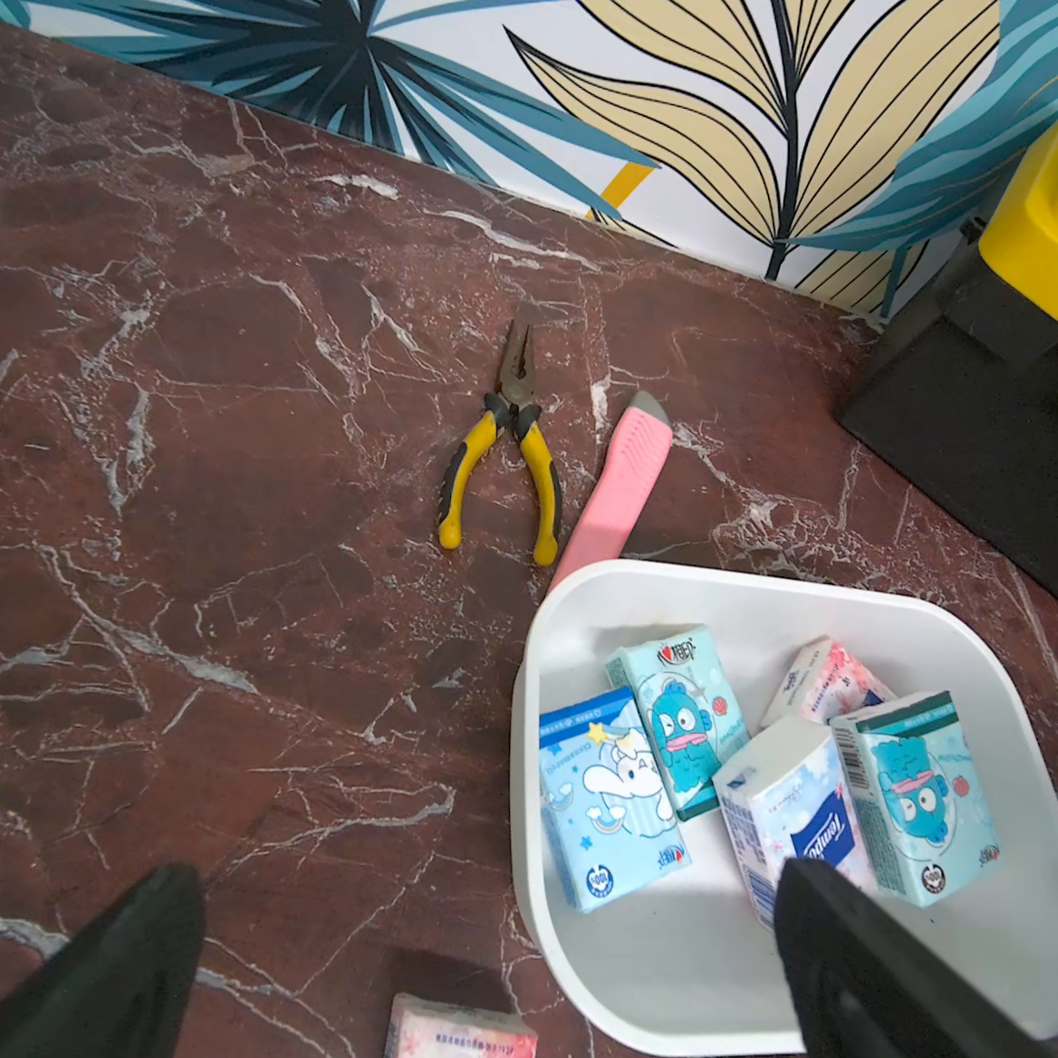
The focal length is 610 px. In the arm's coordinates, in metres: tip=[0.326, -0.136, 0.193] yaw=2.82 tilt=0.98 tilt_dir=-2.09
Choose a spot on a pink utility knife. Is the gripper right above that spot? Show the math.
Pink utility knife: at (637, 455)
Spot straight below the gripper: (362, 882)
Error right in the image ≈ 0.138 m
Error up in the image ≈ 0.208 m
Image right, in the arm's axes = (cos(yaw), sin(yaw)) = (cos(2.82), sin(2.82)) = (-0.949, 0.316)
Image up, in the arm's axes = (-sin(yaw), cos(yaw)) = (-0.316, -0.949)
Move = error right * image right + error up * image up = 0.138 * (-0.949, 0.316) + 0.208 * (-0.316, -0.949) = (-0.197, -0.154) m
New position = tip + move = (0.326, -0.136) + (-0.197, -0.154) = (0.129, -0.290) m
Length of the move = sqrt((-0.197)^2 + (-0.154)^2) = 0.250 m
Lined up (within 0.02 m)? 0.250 >= 0.02, so no
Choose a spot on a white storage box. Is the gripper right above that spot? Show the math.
White storage box: at (667, 964)
Spot straight below the gripper: (362, 882)
Error right in the image ≈ 0.129 m
Error up in the image ≈ -0.029 m
Image right, in the arm's axes = (cos(yaw), sin(yaw)) = (cos(2.82), sin(2.82)) = (-0.949, 0.316)
Image up, in the arm's axes = (-sin(yaw), cos(yaw)) = (-0.316, -0.949)
Move = error right * image right + error up * image up = 0.129 * (-0.949, 0.316) + (-0.029) * (-0.316, -0.949) = (-0.113, 0.068) m
New position = tip + move = (0.326, -0.136) + (-0.113, 0.068) = (0.213, -0.068) m
Length of the move = sqrt((-0.113)^2 + 0.068^2) = 0.132 m
Lined up (within 0.02 m)? 0.132 >= 0.02, so no
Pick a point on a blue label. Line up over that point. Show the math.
Blue label: at (836, 828)
Spot straight below the gripper: (362, 882)
Error right in the image ≈ 0.194 m
Error up in the image ≈ 0.019 m
Image right, in the arm's axes = (cos(yaw), sin(yaw)) = (cos(2.82), sin(2.82)) = (-0.949, 0.316)
Image up, in the arm's axes = (-sin(yaw), cos(yaw)) = (-0.316, -0.949)
Move = error right * image right + error up * image up = 0.194 * (-0.949, 0.316) + 0.019 * (-0.316, -0.949) = (-0.190, 0.043) m
New position = tip + move = (0.326, -0.136) + (-0.190, 0.043) = (0.136, -0.093) m
Length of the move = sqrt((-0.190)^2 + 0.043^2) = 0.195 m
Already lined up (within 0.02 m)? 0.195 >= 0.02, so no
